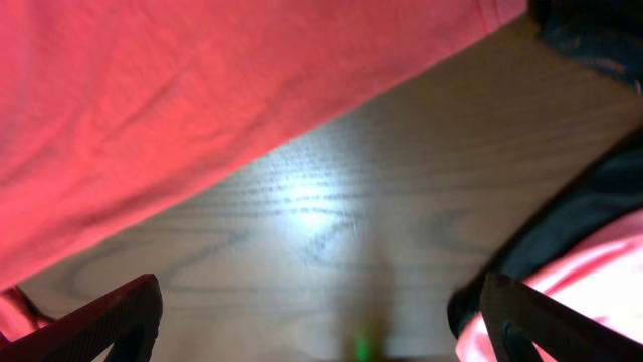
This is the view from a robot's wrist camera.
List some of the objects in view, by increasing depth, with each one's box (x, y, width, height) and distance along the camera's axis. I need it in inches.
- black cloth: [447, 129, 196, 209], 8.0 in
- red cloth: [0, 0, 525, 290], 8.4 in
- pink cloth: [456, 211, 187, 151], 8.9 in

